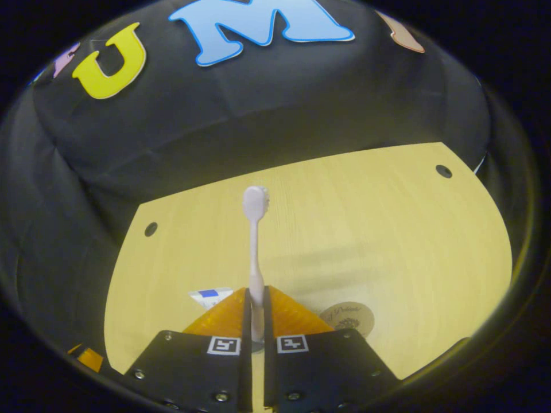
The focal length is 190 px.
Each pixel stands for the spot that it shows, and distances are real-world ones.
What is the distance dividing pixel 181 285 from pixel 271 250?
0.664 ft

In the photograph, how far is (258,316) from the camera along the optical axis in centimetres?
12.3

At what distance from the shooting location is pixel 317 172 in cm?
46.1

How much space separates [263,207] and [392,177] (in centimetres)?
39.2

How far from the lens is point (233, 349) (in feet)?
0.183

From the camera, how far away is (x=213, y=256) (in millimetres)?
356

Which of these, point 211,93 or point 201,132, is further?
point 201,132

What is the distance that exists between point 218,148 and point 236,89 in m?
0.192

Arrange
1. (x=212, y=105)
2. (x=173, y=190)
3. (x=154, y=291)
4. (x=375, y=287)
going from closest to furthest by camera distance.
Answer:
(x=375, y=287) < (x=154, y=291) < (x=212, y=105) < (x=173, y=190)

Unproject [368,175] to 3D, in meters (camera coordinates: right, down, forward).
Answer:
(0.225, -0.088, 0.414)

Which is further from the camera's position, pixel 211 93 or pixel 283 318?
pixel 211 93

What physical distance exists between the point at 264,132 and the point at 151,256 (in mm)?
461

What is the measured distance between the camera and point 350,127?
1.408 feet

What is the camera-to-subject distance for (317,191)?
41.0 cm

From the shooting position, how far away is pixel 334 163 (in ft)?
1.551

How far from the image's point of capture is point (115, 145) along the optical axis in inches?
16.92

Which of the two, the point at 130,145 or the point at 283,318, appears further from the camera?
the point at 130,145

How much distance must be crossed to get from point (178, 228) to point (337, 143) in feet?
1.621

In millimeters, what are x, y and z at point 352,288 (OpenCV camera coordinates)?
(119, 132, 238)

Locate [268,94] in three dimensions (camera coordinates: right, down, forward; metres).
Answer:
(-0.005, -0.291, 0.365)

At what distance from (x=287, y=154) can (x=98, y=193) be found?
2.438 ft

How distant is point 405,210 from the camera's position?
31.5cm

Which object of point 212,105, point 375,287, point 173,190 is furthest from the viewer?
point 173,190
